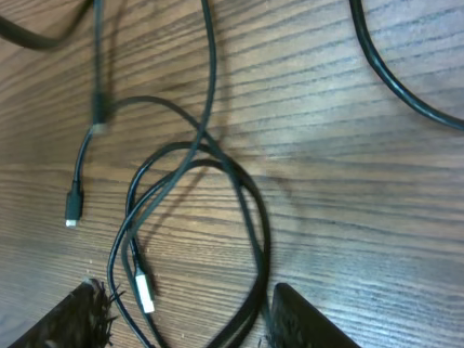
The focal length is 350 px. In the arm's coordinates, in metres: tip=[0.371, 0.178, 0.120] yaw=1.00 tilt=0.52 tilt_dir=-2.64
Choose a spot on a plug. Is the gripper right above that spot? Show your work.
Plug: pixel (75, 195)
Where the gripper would land: (292, 193)
Error right in the image ~ -0.171 m
Error up in the image ~ -0.022 m
Image right, in the arm's axes = (cos(yaw), sin(yaw)) = (cos(1.00), sin(1.00)) = (0.540, 0.841)
Image up, in the arm's axes = (-sin(yaw), cos(yaw)) = (-0.841, 0.540)
Move = error right * image right + error up * image up = -0.171 * (0.540, 0.841) + (-0.022) * (-0.841, 0.540) = (-0.074, -0.156) m
Goal = tip + move = (0.371, 0.178) + (-0.074, -0.156) = (0.297, 0.022) m
Distance to move = sqrt((-0.074)**2 + (-0.156)**2) = 0.173 m
Lined up (within 0.02 m)? 0.173 >= 0.02, so no
